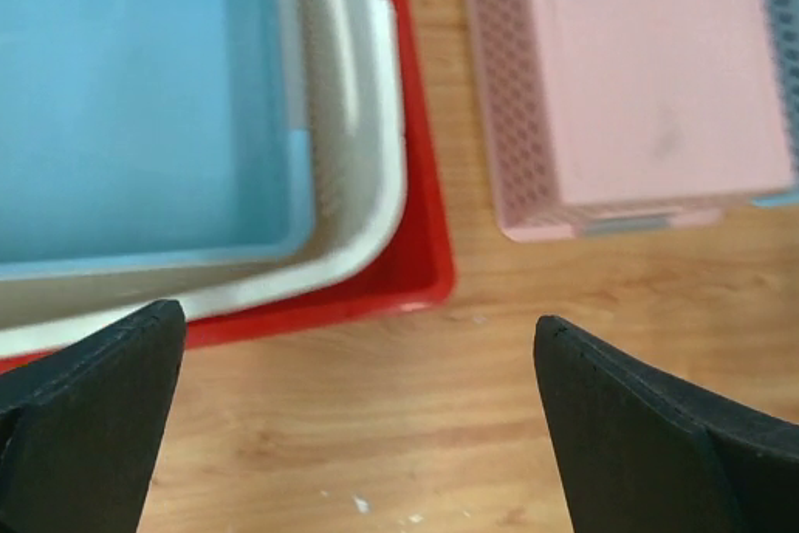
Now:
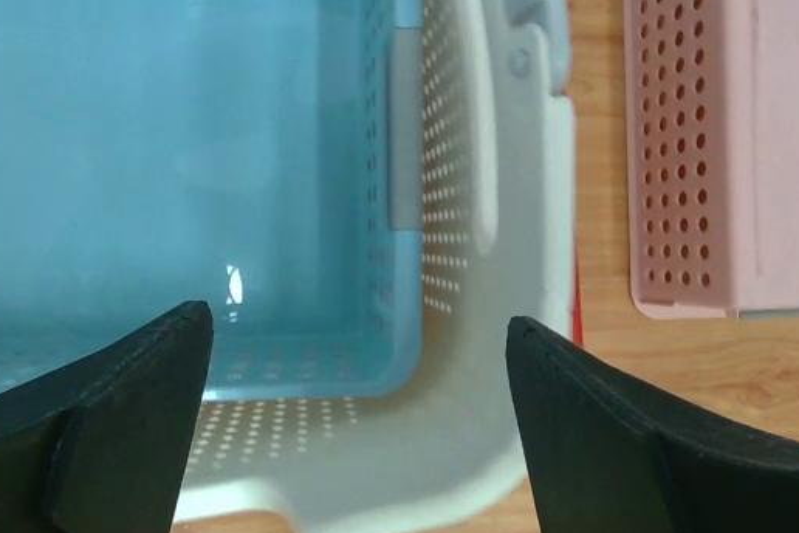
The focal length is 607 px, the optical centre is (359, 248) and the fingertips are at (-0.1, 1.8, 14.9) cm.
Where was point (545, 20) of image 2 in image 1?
out of view
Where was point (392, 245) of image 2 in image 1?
[288, 144]
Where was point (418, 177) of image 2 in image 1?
[303, 91]
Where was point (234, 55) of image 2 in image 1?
[161, 35]
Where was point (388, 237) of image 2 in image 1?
[285, 141]
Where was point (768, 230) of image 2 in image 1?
[580, 144]
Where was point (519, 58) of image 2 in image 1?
out of view
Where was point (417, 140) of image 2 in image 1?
[300, 64]
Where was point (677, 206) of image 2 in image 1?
[518, 142]
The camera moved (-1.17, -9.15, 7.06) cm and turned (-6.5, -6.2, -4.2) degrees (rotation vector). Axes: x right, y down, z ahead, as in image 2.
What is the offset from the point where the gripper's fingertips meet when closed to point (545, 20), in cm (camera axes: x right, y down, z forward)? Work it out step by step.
In image 1: out of view, so can't triangulate
Depth by eye ≈ 17.3 cm
Right of the camera = (x − centre x) × depth ÷ focal length = (545 − 359) × 17.3 ÷ 607 = 5.3 cm
Down from the camera = (y − centre y) × depth ÷ focal length = (20 − 248) × 17.3 ÷ 607 = -6.5 cm
Offset = (right, down, depth) − fingertips = (5.3, -6.5, 17.3) − (-0.1, 1.8, 14.9) = (5.4, -8.3, 2.4) cm
Between the fingers? no
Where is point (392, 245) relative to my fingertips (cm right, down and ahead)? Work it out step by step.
In image 1: (288, 144)
Lens distortion: small
Without the rotation = (288, 144) rotated by (6.5, 6.2, 4.2) degrees = (364, 70)
Parallax in y = 70 − 245 = -175 px
Pixels from centre = 70 − 248 = -178 px
Depth = (focal length × move down − pixels from centre × move ahead) ÷ parallax = (607 × (-9.15) − (-178) × 7.06) ÷ (-175) = (-5554.05 − (-1256.68)) ÷ (-175) = -4297.37 ÷ (-175) = 24.6 cm
Right of the camera = (x − centre x) × depth ÷ focal length = (392 − 359) × 24.6 ÷ 607 = 1.3 cm
Down from the camera = (y − centre y) × depth ÷ focal length = (245 − 248) × 24.6 ÷ 607 = -0.1 cm
Offset = (right, down, depth) − fingertips = (1.3, -0.1, 24.6) − (-0.1, 1.8, 14.9) = (1.4, -1.9, 9.7) cm
Between the fingers? no
